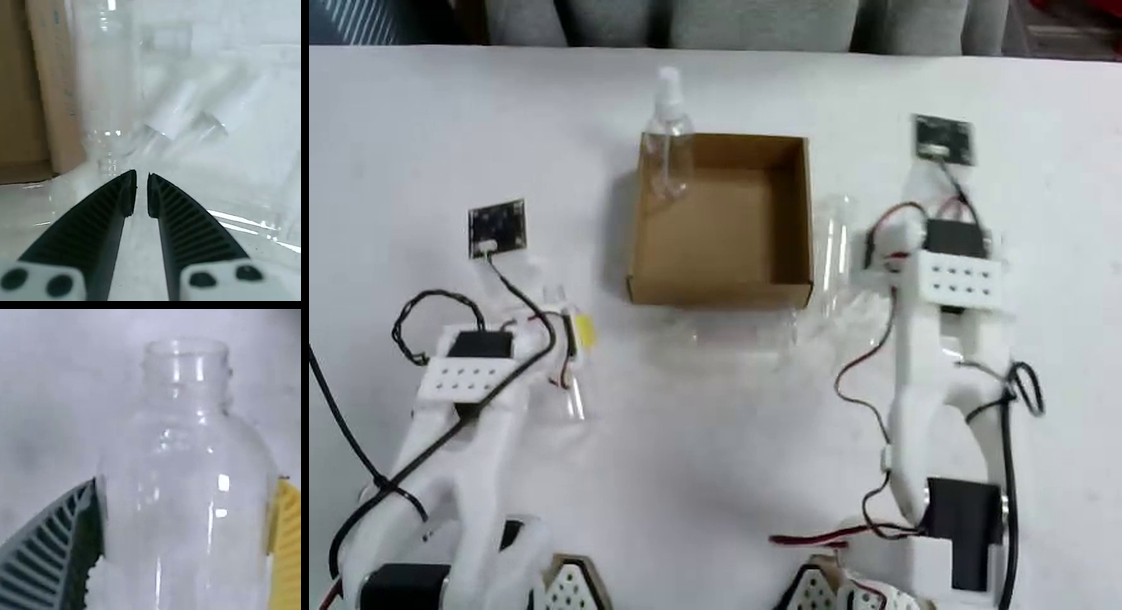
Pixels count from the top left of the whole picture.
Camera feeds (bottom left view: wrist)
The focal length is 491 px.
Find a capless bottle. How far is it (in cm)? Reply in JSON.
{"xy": [188, 431], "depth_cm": 13.1}
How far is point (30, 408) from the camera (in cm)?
15.5
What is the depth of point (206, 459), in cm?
13.0
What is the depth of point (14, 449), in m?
0.154
